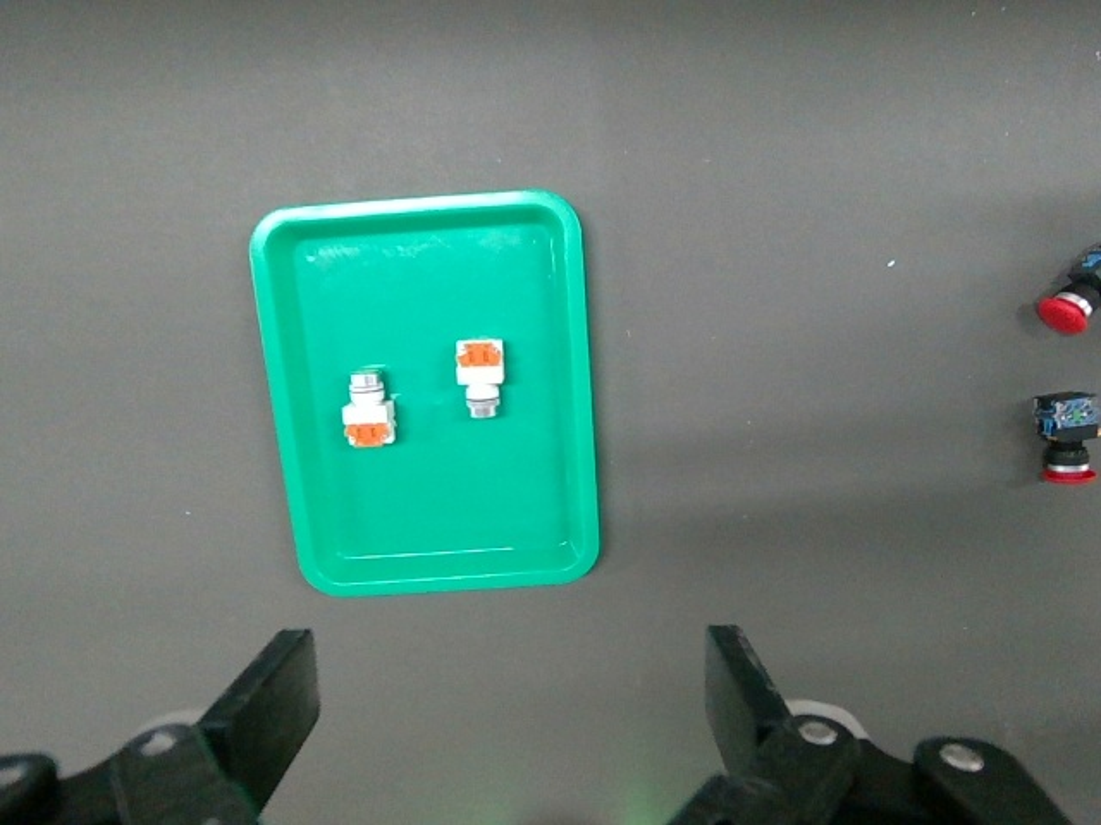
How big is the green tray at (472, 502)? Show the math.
True span ≈ 33.0 cm
Opposite edges: (413, 200), (439, 589)
Span in pixels = √((439 − 413)² + (589 − 200)²) = 390 px
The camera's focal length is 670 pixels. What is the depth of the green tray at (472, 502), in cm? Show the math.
Depth = focal length × true span / span in pixels = 670 × 33.0 / 390 = 56.7 cm
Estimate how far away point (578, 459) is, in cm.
56.2
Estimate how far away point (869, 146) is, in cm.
53.7
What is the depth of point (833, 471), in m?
0.595
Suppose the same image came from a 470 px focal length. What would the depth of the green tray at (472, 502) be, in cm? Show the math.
Depth = focal length × true span / span in pixels = 470 × 33.0 / 390 = 39.8 cm
